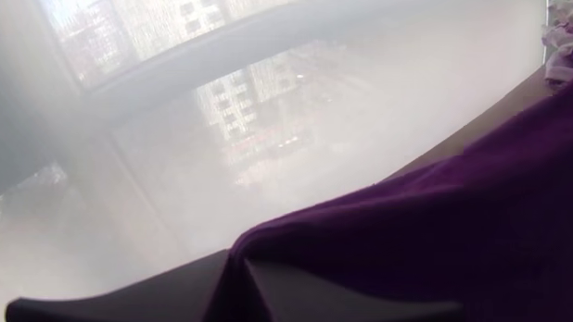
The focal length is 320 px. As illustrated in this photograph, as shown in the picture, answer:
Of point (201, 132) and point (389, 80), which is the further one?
point (389, 80)

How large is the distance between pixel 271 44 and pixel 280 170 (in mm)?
181

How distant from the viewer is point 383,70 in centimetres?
47.6

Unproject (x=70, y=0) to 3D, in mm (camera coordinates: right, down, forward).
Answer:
(-218, -176, 249)

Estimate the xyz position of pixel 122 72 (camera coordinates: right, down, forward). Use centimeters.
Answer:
(-18.1, -10.3, 31.7)

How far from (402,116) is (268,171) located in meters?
0.251

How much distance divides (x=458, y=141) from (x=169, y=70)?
1.358ft

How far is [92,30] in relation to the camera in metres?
0.278

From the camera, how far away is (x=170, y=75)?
13.61 inches

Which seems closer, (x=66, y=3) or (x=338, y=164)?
(x=66, y=3)

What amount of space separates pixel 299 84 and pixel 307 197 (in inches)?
6.79

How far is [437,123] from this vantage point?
483 millimetres

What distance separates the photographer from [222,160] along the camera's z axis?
0.425m

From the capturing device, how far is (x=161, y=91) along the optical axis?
0.350 meters

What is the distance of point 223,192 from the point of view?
1.469 ft

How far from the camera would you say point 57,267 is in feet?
1.261

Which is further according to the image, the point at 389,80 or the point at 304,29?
the point at 389,80
